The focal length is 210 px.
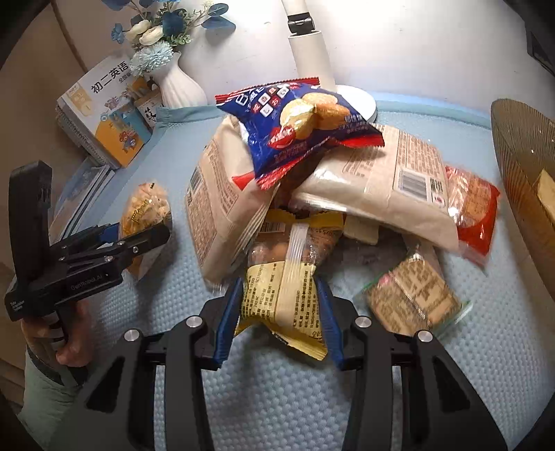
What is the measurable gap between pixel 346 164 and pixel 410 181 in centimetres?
4.1

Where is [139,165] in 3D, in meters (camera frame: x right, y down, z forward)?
(-0.289, -0.133, 0.366)

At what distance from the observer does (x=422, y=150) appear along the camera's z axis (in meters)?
0.137

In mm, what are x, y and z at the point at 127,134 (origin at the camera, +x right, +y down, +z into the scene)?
(-386, -242, 411)

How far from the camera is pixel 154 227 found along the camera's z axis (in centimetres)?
15.8

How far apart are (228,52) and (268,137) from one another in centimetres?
35.5

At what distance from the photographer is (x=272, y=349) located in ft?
0.416

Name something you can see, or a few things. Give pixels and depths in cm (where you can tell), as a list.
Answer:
- small clear-wrapped brown packet (413, 295)
- red packet (475, 211)
- yellow snack packet (281, 295): 10.5 cm
- blue chip bag (298, 121): 10.8 cm
- amber ribbed bowl (520, 167)

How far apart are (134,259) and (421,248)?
0.216 metres

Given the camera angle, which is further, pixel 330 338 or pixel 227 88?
pixel 227 88

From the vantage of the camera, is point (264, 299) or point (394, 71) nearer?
point (264, 299)

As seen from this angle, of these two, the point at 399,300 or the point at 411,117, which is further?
the point at 411,117

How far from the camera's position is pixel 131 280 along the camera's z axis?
20.0 cm

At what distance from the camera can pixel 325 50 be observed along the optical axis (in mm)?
203

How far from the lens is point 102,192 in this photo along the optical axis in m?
0.393

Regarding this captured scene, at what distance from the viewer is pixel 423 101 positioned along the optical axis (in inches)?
9.12

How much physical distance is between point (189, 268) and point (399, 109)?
12.54 inches

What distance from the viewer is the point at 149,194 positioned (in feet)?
0.543
